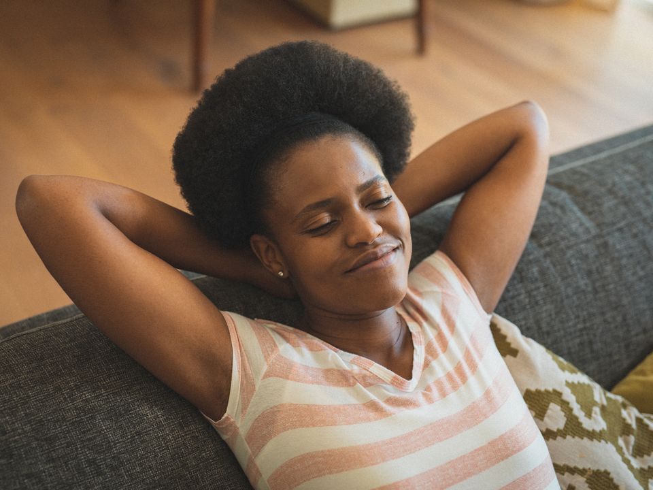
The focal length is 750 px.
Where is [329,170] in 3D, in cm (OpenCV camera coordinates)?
(0, -10, 100)

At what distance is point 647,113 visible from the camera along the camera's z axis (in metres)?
3.05

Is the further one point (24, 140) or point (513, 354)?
point (24, 140)

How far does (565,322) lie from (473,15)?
8.91 feet

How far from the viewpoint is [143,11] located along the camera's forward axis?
3.36 metres

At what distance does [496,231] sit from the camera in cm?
120

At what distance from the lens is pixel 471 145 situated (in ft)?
4.27

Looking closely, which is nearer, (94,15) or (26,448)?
(26,448)

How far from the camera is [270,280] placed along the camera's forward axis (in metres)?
1.16

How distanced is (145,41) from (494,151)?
2.23 meters

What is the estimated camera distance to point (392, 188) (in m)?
1.25

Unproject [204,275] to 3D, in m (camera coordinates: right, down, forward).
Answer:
(-0.20, 0.05, 1.20)

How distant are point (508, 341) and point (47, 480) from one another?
701mm

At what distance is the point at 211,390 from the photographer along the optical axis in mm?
965

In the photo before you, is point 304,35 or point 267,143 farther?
point 304,35

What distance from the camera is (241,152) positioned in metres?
1.03

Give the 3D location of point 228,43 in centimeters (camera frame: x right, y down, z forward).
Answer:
(-41, -85, 315)

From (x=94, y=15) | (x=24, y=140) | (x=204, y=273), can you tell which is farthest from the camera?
(x=94, y=15)

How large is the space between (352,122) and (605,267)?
566 millimetres

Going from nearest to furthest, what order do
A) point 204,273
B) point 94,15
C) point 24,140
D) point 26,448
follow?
point 26,448, point 204,273, point 24,140, point 94,15

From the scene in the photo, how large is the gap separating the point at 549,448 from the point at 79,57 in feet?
8.12

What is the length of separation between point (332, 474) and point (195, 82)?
2152mm

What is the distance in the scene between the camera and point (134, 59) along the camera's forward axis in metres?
3.00
